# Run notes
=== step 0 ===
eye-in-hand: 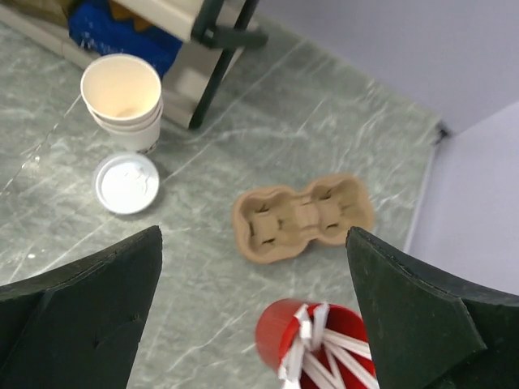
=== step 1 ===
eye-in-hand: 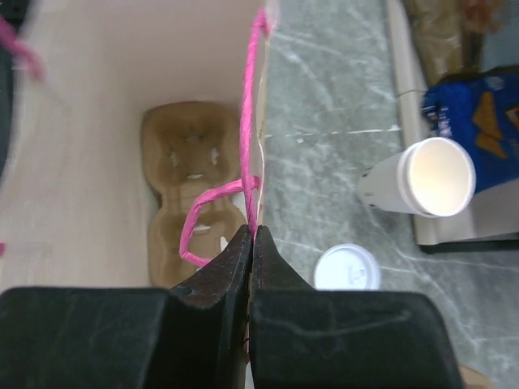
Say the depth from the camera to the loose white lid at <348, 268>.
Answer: around 435 mm
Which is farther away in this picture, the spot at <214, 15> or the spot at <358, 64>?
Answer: the spot at <358, 64>
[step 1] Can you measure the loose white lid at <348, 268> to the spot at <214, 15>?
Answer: around 346 mm
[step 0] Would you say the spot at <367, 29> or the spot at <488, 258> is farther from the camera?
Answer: the spot at <367, 29>
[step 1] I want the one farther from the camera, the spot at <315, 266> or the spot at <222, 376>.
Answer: the spot at <315, 266>
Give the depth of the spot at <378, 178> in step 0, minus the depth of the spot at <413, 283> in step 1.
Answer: 120 mm
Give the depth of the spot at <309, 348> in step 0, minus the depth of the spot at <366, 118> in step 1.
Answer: -97 mm
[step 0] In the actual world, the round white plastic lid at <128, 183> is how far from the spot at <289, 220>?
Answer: around 246 mm
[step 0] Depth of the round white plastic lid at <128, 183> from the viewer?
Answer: around 471 mm
